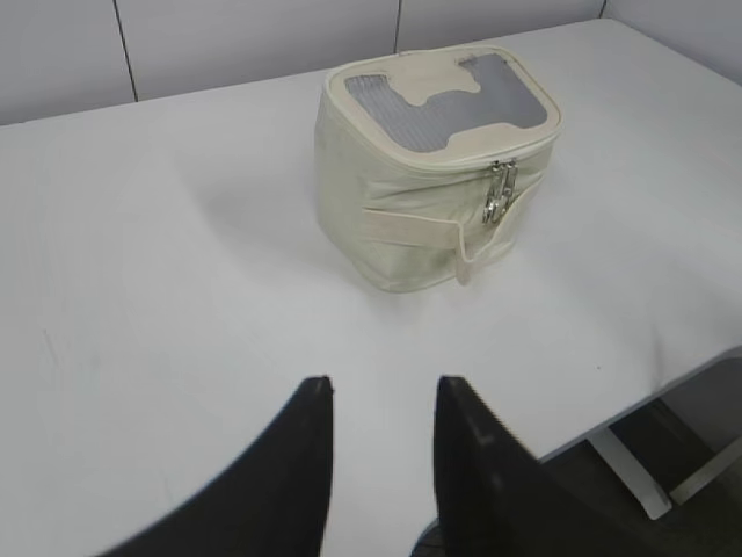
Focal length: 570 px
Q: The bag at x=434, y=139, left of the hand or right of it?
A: right
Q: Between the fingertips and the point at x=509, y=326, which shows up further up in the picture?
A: the point at x=509, y=326
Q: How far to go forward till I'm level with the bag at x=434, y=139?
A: 35.0 centimeters
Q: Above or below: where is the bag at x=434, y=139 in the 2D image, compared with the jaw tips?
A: above
